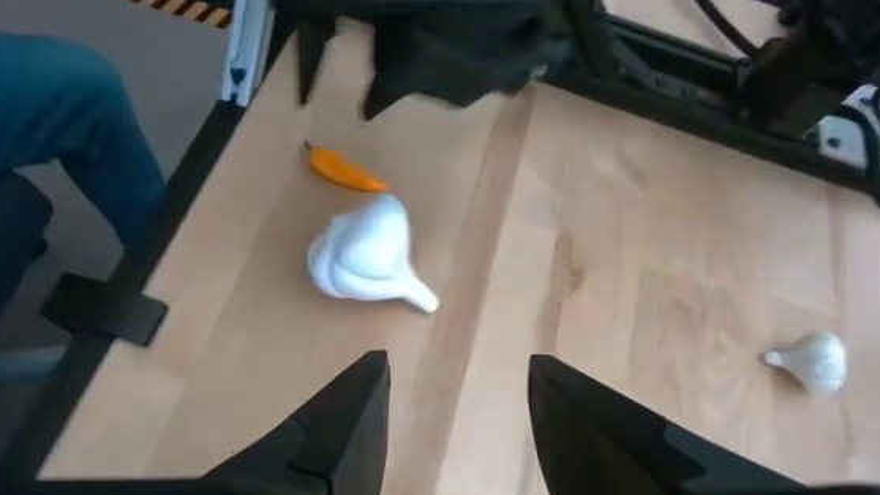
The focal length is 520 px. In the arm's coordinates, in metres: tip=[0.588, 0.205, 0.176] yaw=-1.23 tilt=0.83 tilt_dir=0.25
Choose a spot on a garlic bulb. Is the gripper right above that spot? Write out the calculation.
Garlic bulb: at (812, 359)
Spot straight below the gripper: (398, 473)
Error right in the image ≈ 0.241 m
Error up in the image ≈ 0.064 m
Image right, in the arm's axes = (cos(yaw), sin(yaw)) = (cos(-1.23), sin(-1.23)) = (0.334, -0.942)
Image up, in the arm's axes = (-sin(yaw), cos(yaw)) = (0.942, 0.334)
Move = error right × image right + error up × image up = 0.241 × (0.334, -0.942) + 0.064 × (0.942, 0.334) = (0.141, -0.206) m
Target = tip + move = (0.588, 0.205) + (0.141, -0.206) = (0.729, -0.001) m
Length of the move = √(0.141² + (-0.206)²) = 0.250 m
Lined up (within 0.02 m)? 0.250 ≥ 0.02, so no
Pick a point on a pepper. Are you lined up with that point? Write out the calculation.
Pepper: at (327, 163)
Spot straight below the gripper: (398, 473)
Error right in the image ≈ -0.049 m
Error up in the image ≈ 0.180 m
Image right, in the arm's axes = (cos(yaw), sin(yaw)) = (cos(-1.23), sin(-1.23)) = (0.334, -0.942)
Image up, in the arm's axes = (-sin(yaw), cos(yaw)) = (0.942, 0.334)
Move = error right × image right + error up × image up = -0.049 × (0.334, -0.942) + 0.180 × (0.942, 0.334) = (0.153, 0.106) m
Target = tip + move = (0.588, 0.205) + (0.153, 0.106) = (0.741, 0.311) m
Length of the move = √(0.153² + 0.106²) = 0.186 m
Lined up (within 0.02 m)? 0.186 ≥ 0.02, so no
